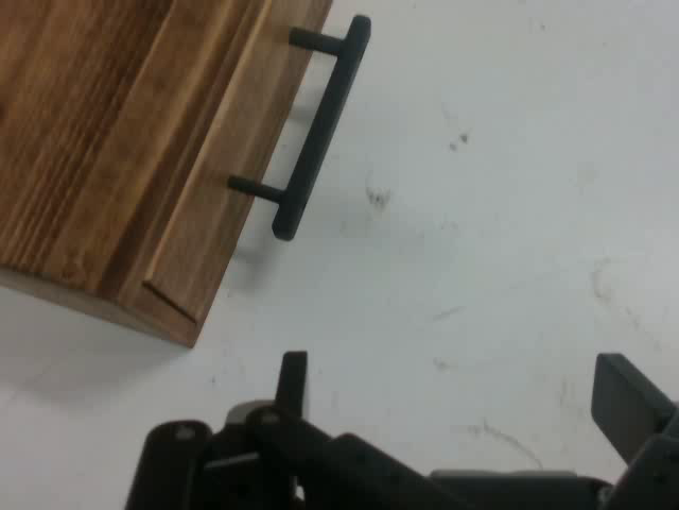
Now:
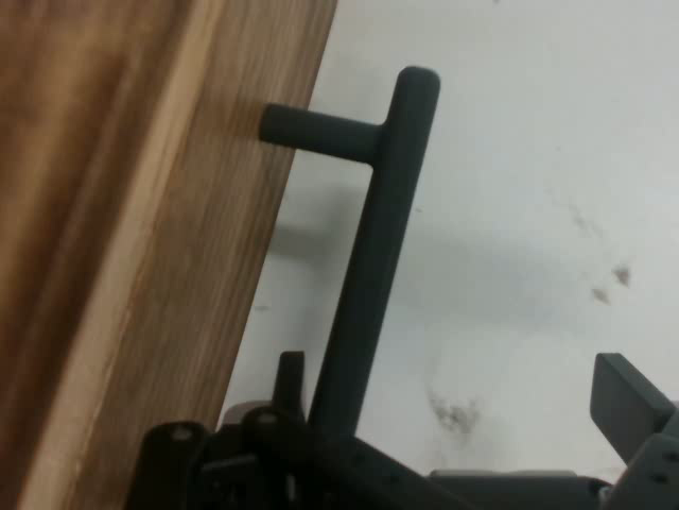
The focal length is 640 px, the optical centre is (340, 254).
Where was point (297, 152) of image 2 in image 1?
[307, 73]
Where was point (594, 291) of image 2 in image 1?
[450, 145]
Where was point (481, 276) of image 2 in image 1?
[396, 136]
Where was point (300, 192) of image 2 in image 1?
[308, 92]
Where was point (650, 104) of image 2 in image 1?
[487, 61]
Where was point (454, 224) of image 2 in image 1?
[385, 111]
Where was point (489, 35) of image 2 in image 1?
[411, 23]
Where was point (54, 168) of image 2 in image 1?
[228, 19]
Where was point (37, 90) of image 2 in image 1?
out of view
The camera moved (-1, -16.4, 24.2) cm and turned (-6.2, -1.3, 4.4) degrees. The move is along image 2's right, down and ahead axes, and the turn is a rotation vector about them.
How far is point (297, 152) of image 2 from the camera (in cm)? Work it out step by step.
Match in image 1: (307, 73)
Lens distortion: small
Without the rotation = (307, 73) rotated by (6.2, 1.3, -4.4) degrees = (304, -1)
Shift in y = -1 - 152 = -153 px
Pixels from centre = -1 - 254 = -255 px
Depth = (focal length · move down - pixels from centre · move ahead) / shift = (640 · (-16.4) - (-255) · 24.2) / (-153) = (-10496 - (-6171)) / (-153) = -4325 / (-153) = 28.3 cm
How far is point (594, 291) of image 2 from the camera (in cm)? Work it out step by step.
Match in image 1: (450, 145)
Lens distortion: small
Without the rotation = (450, 145) rotated by (6.2, 1.3, -4.4) degrees = (456, 63)
Shift in y = 63 - 291 = -228 px
Pixels from centre = 63 - 254 = -191 px
Depth = (focal length · move down - pixels from centre · move ahead) / shift = (640 · (-16.4) - (-191) · 24.2) / (-228) = (-10496 - (-4622.2)) / (-228) = -5873.8 / (-228) = 25.8 cm
